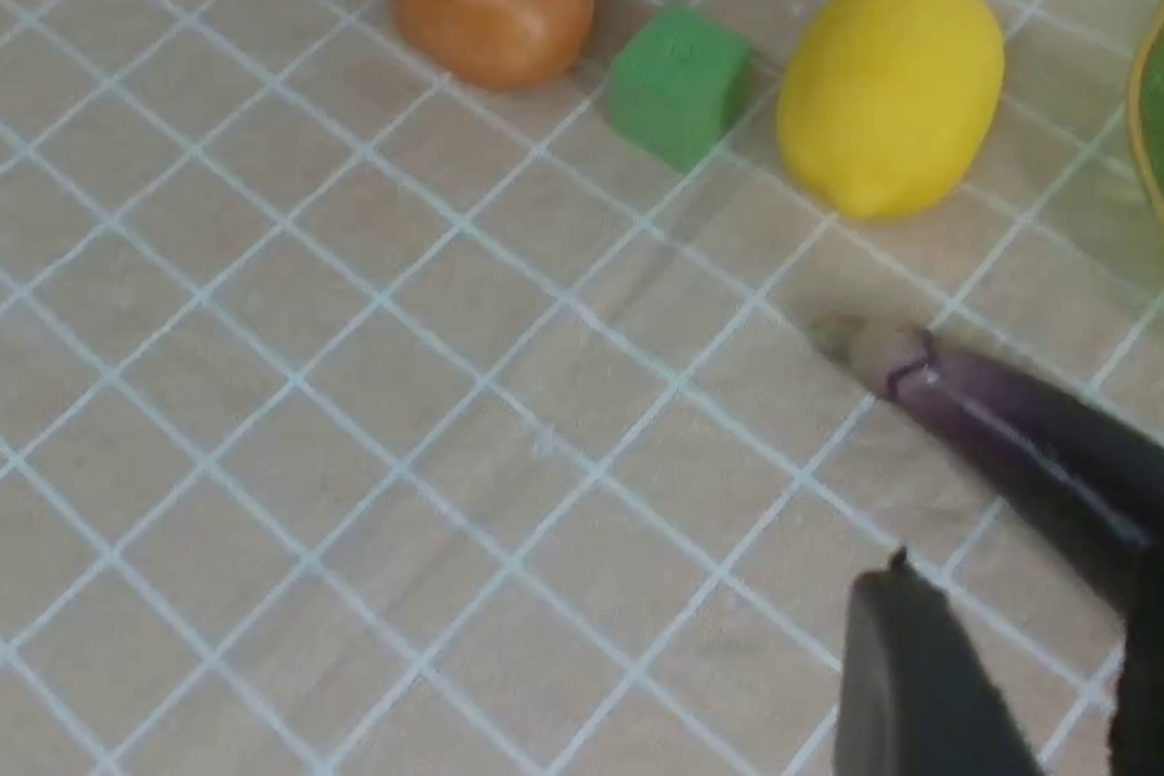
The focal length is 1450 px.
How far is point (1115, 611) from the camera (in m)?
0.416
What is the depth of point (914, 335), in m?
0.442
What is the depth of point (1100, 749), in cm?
39.7
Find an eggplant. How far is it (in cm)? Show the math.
Position in the image: (1113, 499)
Endpoints: (1032, 527), (1122, 422)
Size in pixels = sqrt((1122 - 1032)**2 + (527 - 422)**2) = 138 px
True size ~ 3.8 cm
Depth = focal length * true size / size in pixels = 1450 * 3.8 / 138 = 39.9 cm
